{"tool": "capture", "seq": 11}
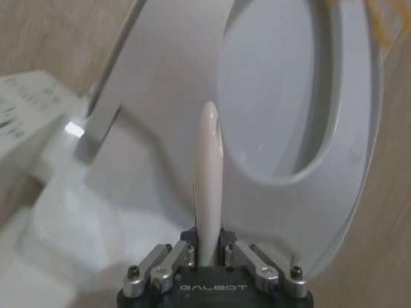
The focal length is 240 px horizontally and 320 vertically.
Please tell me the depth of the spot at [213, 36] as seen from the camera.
27.9 cm

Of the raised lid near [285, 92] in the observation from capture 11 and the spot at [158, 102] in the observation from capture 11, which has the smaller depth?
The spot at [158, 102] in the observation from capture 11

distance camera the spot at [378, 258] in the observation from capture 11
61.6 cm

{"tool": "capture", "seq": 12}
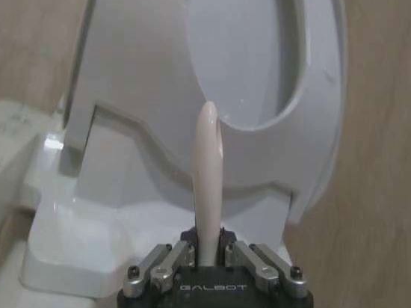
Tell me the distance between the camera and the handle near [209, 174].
16.0 cm

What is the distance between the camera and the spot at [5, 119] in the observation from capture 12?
28.4 cm

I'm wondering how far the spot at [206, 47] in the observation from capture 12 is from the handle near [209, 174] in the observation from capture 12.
24.3 cm

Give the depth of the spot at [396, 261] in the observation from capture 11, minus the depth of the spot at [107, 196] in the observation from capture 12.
31.0 cm

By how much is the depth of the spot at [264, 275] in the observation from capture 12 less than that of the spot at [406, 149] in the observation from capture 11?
55.3 cm

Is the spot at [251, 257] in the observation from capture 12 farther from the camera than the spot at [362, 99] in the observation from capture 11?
No

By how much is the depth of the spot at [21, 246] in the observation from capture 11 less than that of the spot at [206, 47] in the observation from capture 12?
12.2 cm

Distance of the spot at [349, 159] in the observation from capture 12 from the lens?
70.0 cm

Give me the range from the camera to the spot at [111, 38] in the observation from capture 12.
24.8 cm

